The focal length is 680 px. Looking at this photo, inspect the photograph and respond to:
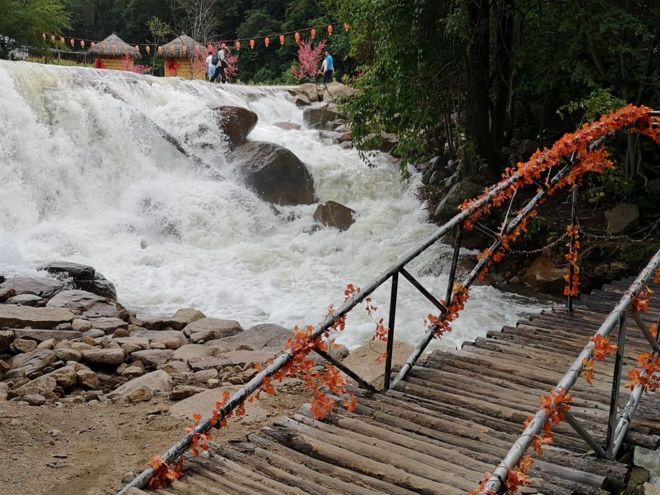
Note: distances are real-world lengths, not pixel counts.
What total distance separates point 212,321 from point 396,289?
4.99 metres

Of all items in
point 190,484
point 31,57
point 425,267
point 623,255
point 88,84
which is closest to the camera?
point 190,484

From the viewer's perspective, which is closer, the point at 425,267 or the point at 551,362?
the point at 551,362

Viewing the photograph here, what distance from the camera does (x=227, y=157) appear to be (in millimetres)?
15271

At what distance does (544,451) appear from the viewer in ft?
10.8

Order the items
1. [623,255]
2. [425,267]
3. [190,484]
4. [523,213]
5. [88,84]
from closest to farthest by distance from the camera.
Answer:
1. [190,484]
2. [523,213]
3. [623,255]
4. [425,267]
5. [88,84]

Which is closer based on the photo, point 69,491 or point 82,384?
point 69,491

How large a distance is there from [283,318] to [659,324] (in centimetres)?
615

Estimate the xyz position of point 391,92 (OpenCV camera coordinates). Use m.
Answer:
(1.09, -2.76, 12.13)

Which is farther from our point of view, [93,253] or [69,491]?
[93,253]

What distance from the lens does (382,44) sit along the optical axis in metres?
11.7

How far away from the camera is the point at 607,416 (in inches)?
145

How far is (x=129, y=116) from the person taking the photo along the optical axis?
14.9m

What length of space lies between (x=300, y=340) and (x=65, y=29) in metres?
37.4

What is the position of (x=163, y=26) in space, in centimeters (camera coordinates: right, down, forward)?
(-789, -1050, 3279)

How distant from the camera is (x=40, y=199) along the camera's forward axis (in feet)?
40.1

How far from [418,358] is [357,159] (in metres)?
12.2

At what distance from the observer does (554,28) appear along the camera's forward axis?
11066mm

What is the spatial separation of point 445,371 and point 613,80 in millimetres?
7936

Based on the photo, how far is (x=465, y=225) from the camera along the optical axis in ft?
16.4

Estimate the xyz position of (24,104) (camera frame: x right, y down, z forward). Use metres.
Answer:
(-5.79, -2.71, 13.17)

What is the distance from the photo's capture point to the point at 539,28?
11.5m

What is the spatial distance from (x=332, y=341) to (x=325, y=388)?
1.47 metres
